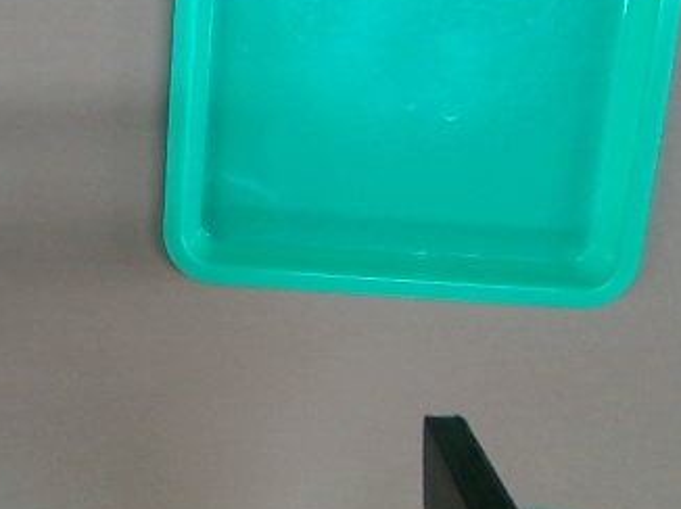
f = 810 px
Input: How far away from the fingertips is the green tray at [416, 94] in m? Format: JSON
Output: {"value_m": 0.437}
